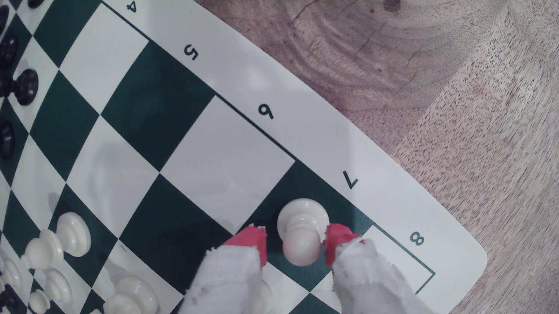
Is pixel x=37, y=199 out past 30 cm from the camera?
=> no
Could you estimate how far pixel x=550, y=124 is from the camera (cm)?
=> The depth is 12.3 cm.
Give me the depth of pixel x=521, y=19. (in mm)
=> Roughly 118 mm from the viewpoint.
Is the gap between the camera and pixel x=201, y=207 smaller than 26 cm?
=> yes
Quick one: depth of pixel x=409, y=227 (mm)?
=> Depth: 129 mm.
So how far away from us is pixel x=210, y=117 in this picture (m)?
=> Its depth is about 0.126 m.
